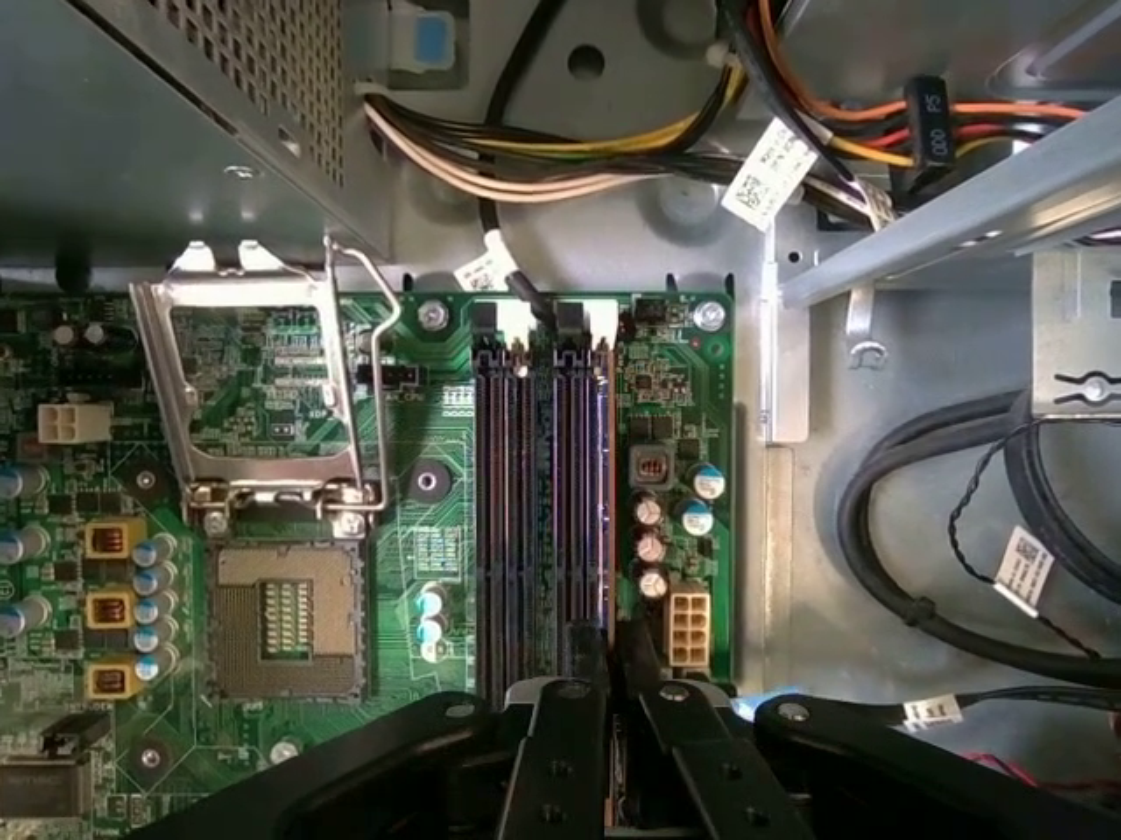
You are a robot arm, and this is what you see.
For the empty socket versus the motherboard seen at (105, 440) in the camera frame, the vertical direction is down.
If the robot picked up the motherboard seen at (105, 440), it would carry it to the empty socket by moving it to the right in the frame.
